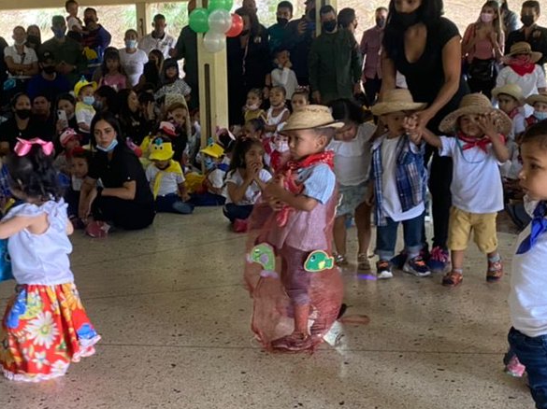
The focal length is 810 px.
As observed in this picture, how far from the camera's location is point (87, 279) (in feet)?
17.2

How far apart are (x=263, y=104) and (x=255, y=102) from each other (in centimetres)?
83

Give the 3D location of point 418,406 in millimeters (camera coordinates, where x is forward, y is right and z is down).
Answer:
(3244, 570, 804)

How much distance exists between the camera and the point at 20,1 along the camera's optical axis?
50.8 ft

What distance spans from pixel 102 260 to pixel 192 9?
14.0 ft

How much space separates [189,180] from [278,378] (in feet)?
16.2

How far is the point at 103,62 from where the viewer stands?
10512 millimetres

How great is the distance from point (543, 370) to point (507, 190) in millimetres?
4899

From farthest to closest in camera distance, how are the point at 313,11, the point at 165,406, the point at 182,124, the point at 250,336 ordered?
the point at 313,11 → the point at 182,124 → the point at 250,336 → the point at 165,406

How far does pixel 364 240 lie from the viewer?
17.6 ft

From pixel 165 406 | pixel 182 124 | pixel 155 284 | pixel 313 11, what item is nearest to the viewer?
pixel 165 406

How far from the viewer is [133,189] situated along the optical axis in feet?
22.0

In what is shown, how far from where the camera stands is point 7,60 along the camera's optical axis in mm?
10586

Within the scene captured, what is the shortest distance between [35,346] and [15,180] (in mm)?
747

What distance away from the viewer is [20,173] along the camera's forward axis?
10.9 ft

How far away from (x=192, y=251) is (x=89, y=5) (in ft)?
35.5

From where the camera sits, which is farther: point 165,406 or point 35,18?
point 35,18

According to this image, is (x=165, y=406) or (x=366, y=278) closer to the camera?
(x=165, y=406)

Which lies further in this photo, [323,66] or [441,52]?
[323,66]

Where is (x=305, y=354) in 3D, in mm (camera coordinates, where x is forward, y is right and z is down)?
(3810, 147, 707)

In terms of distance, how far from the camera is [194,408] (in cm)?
320

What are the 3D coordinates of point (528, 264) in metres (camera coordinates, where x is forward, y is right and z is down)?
(2.52, 0.76, 0.18)

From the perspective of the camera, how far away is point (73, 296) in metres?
3.64
